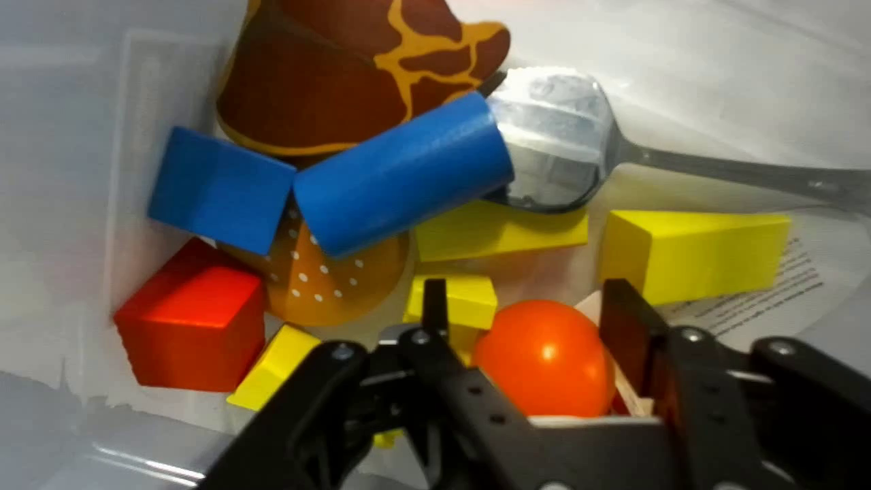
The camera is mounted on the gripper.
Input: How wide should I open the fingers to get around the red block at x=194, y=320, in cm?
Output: 5.2 centimetres
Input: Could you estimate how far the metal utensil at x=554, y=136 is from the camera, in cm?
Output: 15.7 centimetres
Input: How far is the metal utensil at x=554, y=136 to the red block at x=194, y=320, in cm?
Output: 12.4 centimetres
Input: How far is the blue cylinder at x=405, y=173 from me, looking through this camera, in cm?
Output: 13.5 centimetres
